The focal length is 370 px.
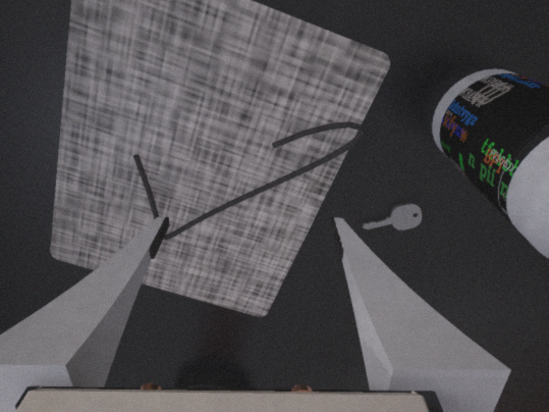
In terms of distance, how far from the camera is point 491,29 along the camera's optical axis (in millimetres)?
240

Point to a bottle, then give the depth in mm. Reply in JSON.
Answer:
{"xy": [525, 156], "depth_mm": 174}

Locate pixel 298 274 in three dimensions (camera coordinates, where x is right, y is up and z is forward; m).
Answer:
(0.022, -0.063, 0.348)

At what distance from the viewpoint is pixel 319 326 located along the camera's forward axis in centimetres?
38.2

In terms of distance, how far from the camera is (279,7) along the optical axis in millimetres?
235

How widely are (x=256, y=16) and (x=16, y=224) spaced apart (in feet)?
0.893

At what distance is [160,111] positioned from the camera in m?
0.271

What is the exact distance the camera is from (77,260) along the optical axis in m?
0.345

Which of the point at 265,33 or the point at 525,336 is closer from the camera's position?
the point at 265,33

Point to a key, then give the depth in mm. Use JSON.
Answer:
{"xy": [399, 217], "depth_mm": 310}

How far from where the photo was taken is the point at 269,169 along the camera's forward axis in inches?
11.55

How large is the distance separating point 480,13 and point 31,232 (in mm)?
389

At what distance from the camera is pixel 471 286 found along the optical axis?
35.0 centimetres

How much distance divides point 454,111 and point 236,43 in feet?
0.491

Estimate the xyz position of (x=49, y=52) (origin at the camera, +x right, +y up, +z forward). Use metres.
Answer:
(-0.156, 0.106, 0.251)

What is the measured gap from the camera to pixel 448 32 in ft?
0.790

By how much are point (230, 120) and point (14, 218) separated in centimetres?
21.5

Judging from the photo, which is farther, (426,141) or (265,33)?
(426,141)
